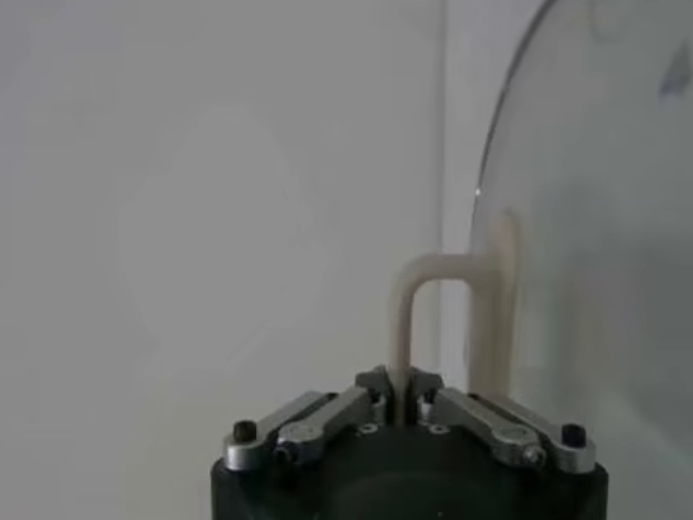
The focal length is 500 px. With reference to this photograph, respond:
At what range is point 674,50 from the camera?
0.128 meters

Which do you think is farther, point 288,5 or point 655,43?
point 288,5

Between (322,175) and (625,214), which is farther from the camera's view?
(322,175)

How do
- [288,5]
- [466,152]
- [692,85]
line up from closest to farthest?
[692,85]
[466,152]
[288,5]

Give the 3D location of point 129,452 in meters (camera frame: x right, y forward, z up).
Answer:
(-0.193, 0.452, -0.172)

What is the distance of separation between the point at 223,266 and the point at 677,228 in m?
0.345

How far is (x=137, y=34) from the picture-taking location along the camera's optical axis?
372mm

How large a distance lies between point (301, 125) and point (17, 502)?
16.50 inches

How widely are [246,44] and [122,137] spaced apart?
0.119 meters

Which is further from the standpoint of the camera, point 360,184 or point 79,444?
point 79,444

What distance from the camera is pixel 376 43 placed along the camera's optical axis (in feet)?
1.255

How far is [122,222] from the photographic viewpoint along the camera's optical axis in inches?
15.92

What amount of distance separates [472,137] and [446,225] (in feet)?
0.307

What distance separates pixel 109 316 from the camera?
0.422 m

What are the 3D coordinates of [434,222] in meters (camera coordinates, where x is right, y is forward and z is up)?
(0.074, 0.418, 0.032)

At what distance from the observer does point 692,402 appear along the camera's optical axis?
129 millimetres

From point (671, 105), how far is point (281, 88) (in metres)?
0.305

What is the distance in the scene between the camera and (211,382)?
1.446 ft

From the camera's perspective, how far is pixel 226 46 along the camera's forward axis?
37.7cm

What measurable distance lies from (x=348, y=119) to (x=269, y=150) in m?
0.067

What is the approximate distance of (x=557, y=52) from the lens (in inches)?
7.55

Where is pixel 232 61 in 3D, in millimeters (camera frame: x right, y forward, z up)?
(-86, 380, 150)

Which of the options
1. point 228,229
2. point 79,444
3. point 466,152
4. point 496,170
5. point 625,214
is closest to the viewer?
point 625,214
